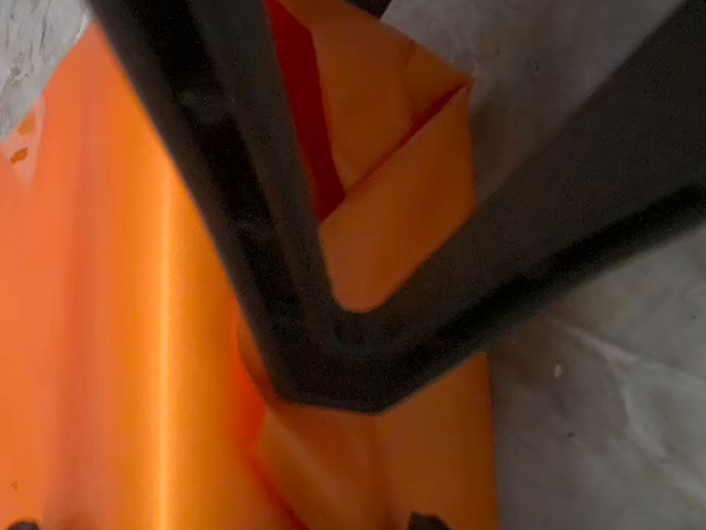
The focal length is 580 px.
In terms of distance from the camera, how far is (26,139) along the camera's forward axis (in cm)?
11.6

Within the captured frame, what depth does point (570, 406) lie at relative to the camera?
0.12 m

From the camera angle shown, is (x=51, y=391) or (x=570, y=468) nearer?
(x=51, y=391)

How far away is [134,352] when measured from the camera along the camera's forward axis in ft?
0.23

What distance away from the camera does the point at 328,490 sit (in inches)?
3.17

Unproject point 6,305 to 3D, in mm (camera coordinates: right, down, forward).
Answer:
(-76, 9, 114)

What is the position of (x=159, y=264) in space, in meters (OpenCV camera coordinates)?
(-0.025, 0.000, 0.071)

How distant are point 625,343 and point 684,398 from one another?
0.01 metres

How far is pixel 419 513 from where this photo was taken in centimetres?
10.1

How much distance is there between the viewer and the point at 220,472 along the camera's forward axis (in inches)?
2.73

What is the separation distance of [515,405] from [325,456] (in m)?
0.06

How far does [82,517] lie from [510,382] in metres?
0.09

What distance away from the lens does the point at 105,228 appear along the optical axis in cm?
7.9

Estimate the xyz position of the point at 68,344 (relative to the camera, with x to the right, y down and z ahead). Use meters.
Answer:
(-0.048, 0.013, 0.090)

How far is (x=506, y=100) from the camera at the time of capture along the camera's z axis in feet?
0.45

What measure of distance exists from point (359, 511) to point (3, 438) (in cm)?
7.4

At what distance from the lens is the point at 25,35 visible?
1.218 feet
